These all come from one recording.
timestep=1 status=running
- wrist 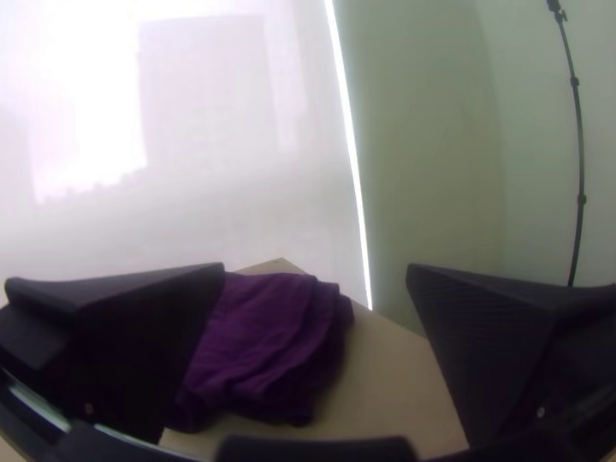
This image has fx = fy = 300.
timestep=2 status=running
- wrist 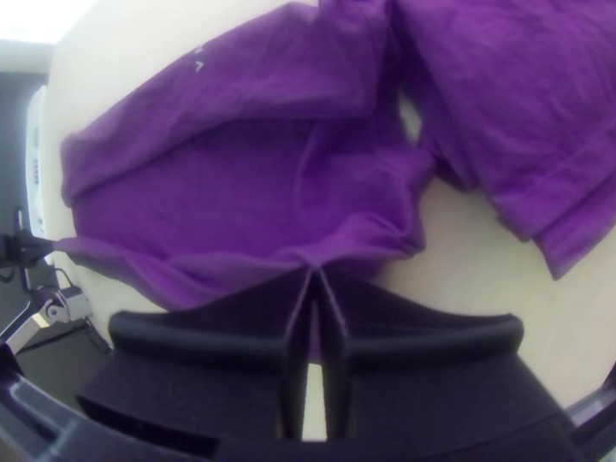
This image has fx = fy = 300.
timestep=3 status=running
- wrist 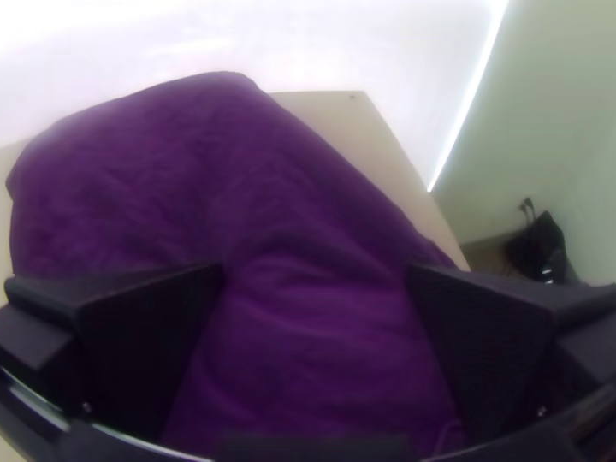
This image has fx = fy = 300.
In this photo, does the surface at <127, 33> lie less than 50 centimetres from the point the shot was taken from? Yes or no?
yes
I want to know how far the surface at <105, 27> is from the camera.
27.9 centimetres, roughly.
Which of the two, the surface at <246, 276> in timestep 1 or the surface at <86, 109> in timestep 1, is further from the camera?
the surface at <86, 109> in timestep 1
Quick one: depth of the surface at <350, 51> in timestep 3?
Depth: 40.5 centimetres.
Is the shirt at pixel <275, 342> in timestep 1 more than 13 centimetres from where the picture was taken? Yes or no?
yes
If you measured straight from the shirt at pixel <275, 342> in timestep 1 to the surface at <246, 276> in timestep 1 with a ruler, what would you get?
Estimated: 15.4 centimetres.
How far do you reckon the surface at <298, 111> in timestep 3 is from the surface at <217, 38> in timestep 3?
About 20.6 centimetres.
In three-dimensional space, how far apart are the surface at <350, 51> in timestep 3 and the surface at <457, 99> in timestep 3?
Close to 26.9 centimetres.
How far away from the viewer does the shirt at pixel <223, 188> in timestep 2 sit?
Looks like 25.8 centimetres.
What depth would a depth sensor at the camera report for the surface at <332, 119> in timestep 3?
The surface at <332, 119> in timestep 3 sits about 28.9 centimetres away.
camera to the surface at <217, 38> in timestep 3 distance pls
Depth: 34.9 centimetres.
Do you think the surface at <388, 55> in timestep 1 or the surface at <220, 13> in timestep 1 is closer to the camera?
Going with the surface at <220, 13> in timestep 1.
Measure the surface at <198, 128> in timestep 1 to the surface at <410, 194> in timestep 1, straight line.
I get 55.6 centimetres.
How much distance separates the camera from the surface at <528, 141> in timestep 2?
Its depth is about 11.6 centimetres.
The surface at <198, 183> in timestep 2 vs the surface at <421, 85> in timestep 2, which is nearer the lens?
The surface at <421, 85> in timestep 2, it seems.
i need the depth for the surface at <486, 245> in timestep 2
18.0 centimetres, roughly.
